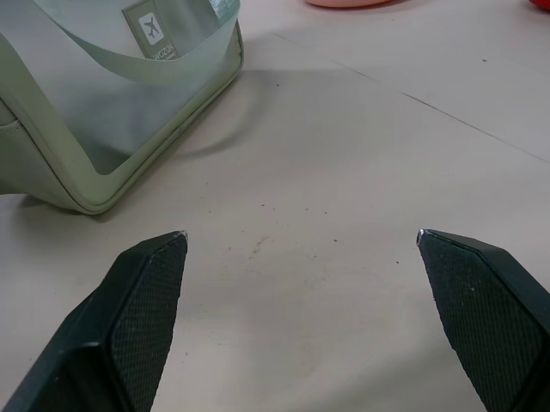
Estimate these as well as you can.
I want to know how far point 19,211 is from the camera. In m, please. Answer: 0.228 m.
Let me know the depth of point 376,271. In m, please. Answer: 0.156 m.
Is point 180,248 nearer the camera than point 76,158, or is it the reverse? Answer: Point 180,248.
From where the camera stands, is point 198,161 or point 228,93 closer? Answer: Point 198,161.
How far off is point 359,324 from whoever took this picture, in m? Answer: 0.139 m.
